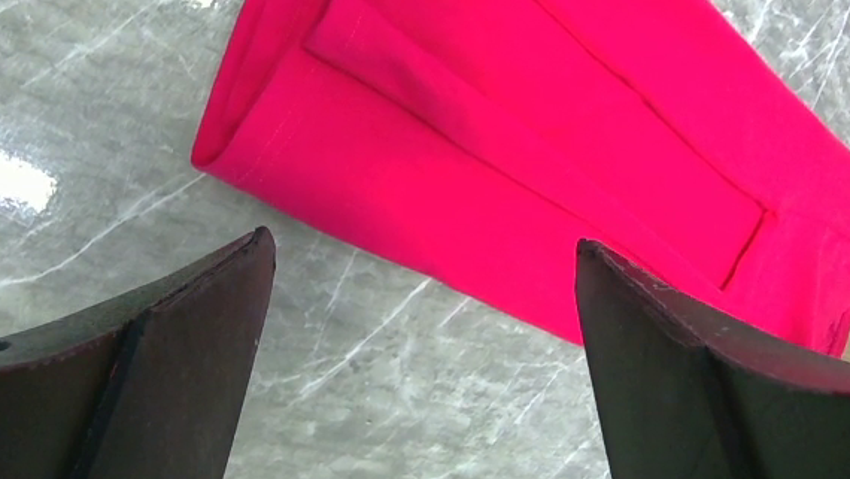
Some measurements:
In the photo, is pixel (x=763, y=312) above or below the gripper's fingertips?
Below.
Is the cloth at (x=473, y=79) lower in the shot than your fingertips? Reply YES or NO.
NO.
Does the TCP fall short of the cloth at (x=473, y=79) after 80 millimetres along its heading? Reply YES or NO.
YES.
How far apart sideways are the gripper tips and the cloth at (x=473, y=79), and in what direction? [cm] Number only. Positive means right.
+1.8
